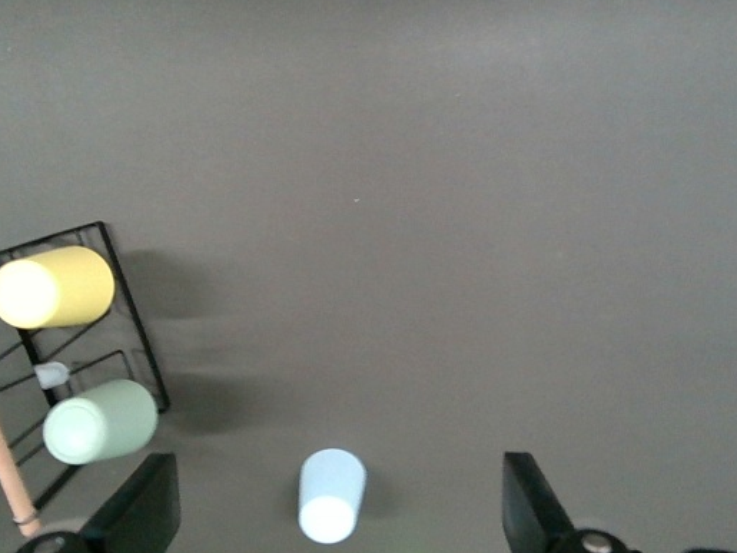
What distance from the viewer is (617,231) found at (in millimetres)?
597

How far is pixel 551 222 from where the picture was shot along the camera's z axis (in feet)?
1.949

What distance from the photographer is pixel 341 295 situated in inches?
24.08

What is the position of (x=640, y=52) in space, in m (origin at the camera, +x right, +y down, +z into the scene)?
(0.273, -0.225, 0.554)

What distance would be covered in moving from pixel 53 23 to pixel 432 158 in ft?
1.320

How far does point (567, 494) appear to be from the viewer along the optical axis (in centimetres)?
67.3

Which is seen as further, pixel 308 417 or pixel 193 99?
pixel 308 417

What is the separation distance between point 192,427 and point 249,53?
1.383 ft

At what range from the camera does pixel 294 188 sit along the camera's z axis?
0.584 m

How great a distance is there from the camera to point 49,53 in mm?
551

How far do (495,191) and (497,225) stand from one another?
37 mm

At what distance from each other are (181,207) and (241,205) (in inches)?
2.54

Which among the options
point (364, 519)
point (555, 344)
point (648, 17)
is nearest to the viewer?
point (648, 17)

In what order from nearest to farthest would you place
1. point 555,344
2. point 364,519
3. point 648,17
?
point 648,17
point 555,344
point 364,519

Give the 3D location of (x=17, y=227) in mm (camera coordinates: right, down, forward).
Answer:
(-379, -53, 592)

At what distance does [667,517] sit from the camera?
2.237ft

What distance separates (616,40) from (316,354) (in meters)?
0.452

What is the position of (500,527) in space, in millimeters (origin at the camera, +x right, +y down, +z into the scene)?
(163, 311, 683)

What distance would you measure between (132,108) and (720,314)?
0.676 m

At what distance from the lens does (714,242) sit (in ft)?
1.970

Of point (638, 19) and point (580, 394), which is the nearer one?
point (638, 19)

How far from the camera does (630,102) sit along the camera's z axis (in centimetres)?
56.5

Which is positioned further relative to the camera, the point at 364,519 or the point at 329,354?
the point at 364,519
